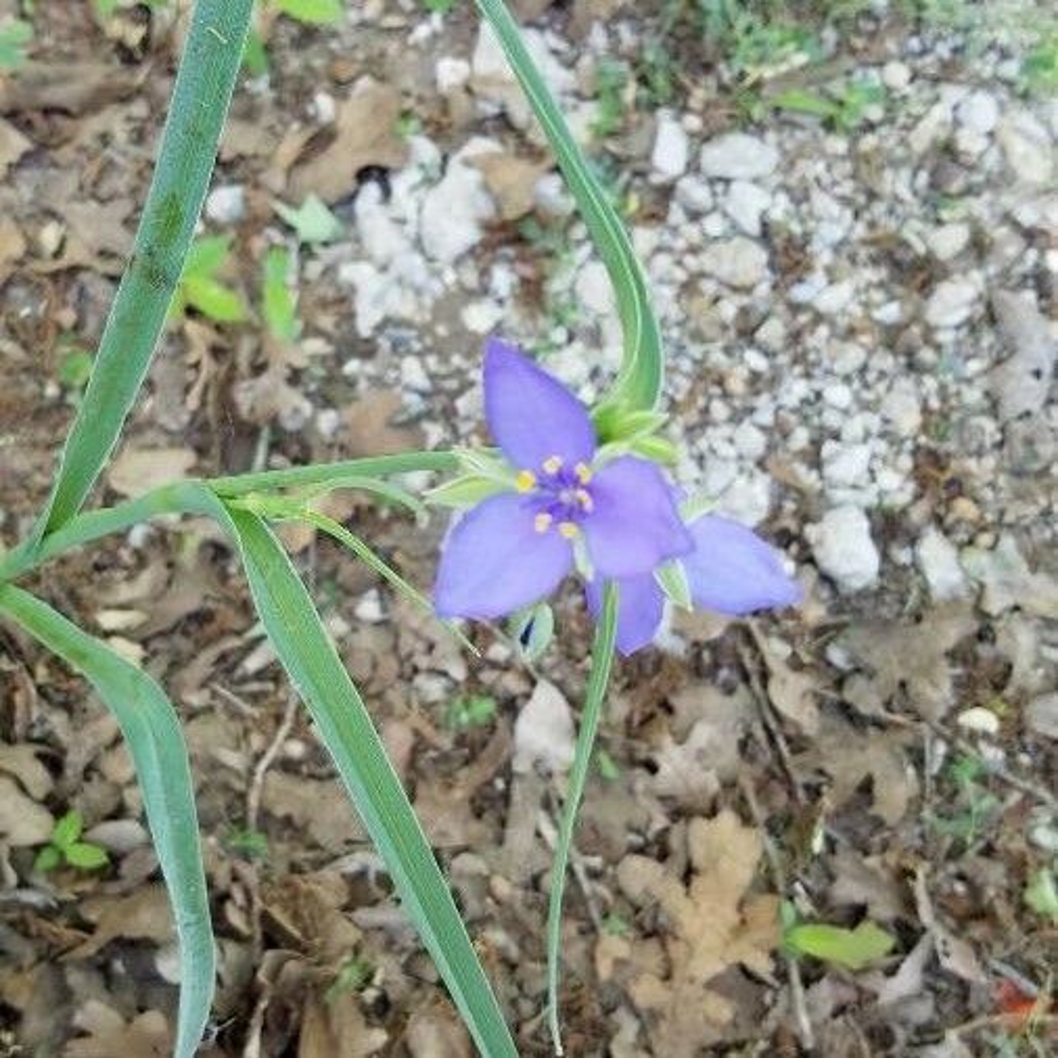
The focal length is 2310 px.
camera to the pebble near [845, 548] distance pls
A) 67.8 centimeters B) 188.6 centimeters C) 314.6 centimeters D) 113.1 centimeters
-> A)
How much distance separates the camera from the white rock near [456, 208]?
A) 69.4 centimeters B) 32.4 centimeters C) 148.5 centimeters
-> A)
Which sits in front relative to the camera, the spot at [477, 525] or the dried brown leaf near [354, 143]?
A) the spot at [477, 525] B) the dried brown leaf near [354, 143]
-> A)
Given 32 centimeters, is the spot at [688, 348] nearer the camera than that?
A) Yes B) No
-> B)
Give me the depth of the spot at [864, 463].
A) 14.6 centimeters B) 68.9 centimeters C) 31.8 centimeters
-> B)
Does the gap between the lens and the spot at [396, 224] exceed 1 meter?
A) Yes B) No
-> B)
